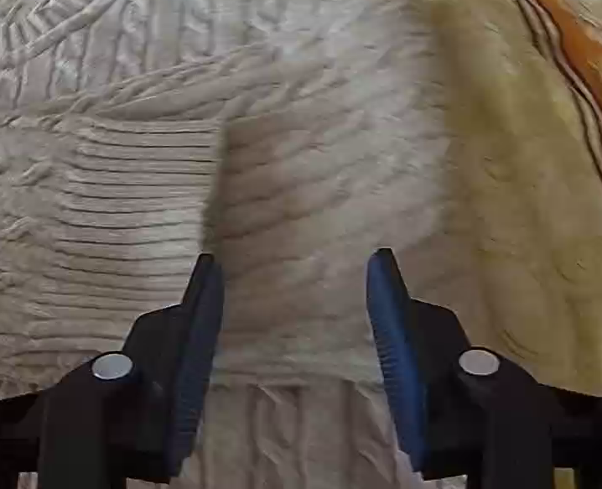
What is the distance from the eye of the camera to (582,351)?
0.527ft

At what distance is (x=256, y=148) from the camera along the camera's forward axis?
7.00 inches

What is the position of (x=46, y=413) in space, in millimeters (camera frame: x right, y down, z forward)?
(-39, 28, 71)

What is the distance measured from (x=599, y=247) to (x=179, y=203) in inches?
6.06

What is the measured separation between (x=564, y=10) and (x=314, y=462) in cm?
24.0

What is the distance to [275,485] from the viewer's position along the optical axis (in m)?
0.146

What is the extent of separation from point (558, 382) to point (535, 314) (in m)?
0.026

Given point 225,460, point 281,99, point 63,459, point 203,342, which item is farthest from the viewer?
point 281,99

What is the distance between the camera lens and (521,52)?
0.699ft

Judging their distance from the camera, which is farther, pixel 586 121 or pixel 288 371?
pixel 586 121

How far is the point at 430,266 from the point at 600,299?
74 mm

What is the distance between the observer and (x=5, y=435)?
7.1cm

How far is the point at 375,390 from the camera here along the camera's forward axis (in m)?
0.159

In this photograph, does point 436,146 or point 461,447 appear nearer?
point 461,447

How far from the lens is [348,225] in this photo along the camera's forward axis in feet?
0.533

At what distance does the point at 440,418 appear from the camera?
7.7 centimetres

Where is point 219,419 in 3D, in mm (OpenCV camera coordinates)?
(-25, 55, 154)

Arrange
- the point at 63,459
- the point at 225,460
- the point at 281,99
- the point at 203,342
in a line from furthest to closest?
the point at 281,99 → the point at 225,460 → the point at 203,342 → the point at 63,459

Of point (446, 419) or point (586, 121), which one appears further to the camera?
point (586, 121)

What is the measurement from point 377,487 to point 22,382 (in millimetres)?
112

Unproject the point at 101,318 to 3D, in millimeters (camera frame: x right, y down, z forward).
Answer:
(-57, 23, 143)

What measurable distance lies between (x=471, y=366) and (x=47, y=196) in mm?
144

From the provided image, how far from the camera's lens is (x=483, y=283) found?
0.171m
